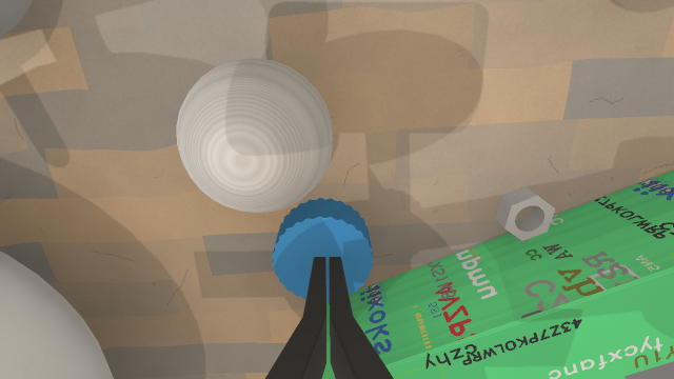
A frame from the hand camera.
Let me check the distance from the cap at (322, 238) to the box at (538, 300). (in millimeters) Digits only.
69
does the nut at (532, 221) sit further than 100 millimeters away from the lens
(yes/no)
yes
Let me check the distance from the spot at pixel (365, 290) to the ball at (255, 135). (in millimeters) Digits only.
90
What distance is the ball at (255, 135) from the camera at, in millimeters? Digits only.
80
depth of the cap at (322, 238)
(in millimeters) Digits only.
121
how far away is the spot at pixel (21, 226) from the camera in this shot
(in millimeters) Digits only.
135
